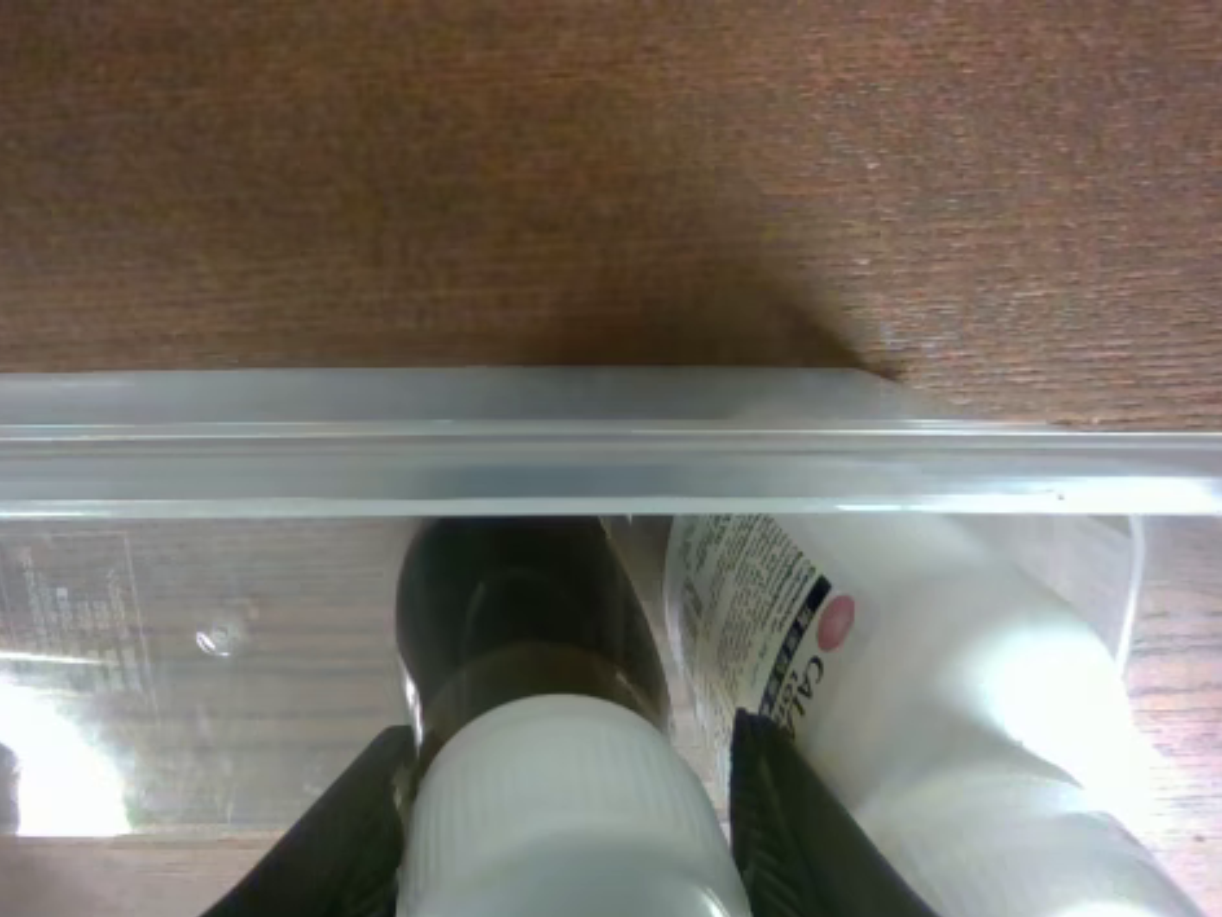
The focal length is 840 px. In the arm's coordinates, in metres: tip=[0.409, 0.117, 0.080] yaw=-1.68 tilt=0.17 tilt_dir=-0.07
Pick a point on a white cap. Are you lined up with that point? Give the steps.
White cap: at (550, 755)
Where the gripper would land: (545, 519)
Offset right in the image ≈ 0.000 m
Offset up in the image ≈ 0.014 m, after correcting for the viewing angle (in raw pixels, the point is below the landing spot)
Image right, in the arm's axes = (cos(yaw), sin(yaw)) = (cos(-1.68), sin(-1.68)) = (-0.109, -0.994)
Image up, in the arm's axes = (-sin(yaw), cos(yaw)) = (0.994, -0.109)
Move = offset right * image right + offset up * image up = 0.000 * (-0.109, -0.994) + 0.014 * (0.994, -0.109) = (0.014, -0.002) m
Target = tip + move = (0.409, 0.117) + (0.014, -0.002) = (0.423, 0.115) m
Length of the move = sqrt(0.014^2 + (-0.002)^2) = 0.014 m
Lined up (within 0.02 m)? 0.014 < 0.02, so yes
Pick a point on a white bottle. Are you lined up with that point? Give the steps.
White bottle: at (938, 700)
Where the gripper would land: (545, 519)
Offset right in the image ≈ 0.037 m
Offset up in the image ≈ 0.016 m, after correcting for the viewing angle (in raw pixels, the point is below the landing spot)
Image right, in the arm's axes = (cos(yaw), sin(yaw)) = (cos(-1.68), sin(-1.68)) = (-0.109, -0.994)
Image up, in the arm's axes = (-sin(yaw), cos(yaw)) = (0.994, -0.109)
Move = offset right * image right + offset up * image up = 0.037 * (-0.109, -0.994) + 0.016 * (0.994, -0.109) = (0.012, -0.039) m
Target = tip + move = (0.409, 0.117) + (0.012, -0.039) = (0.421, 0.078) m
Length of the move = sqrt(0.012^2 + (-0.039)^2) = 0.041 m
Lined up (within 0.02 m)? 0.041 >= 0.02, so no
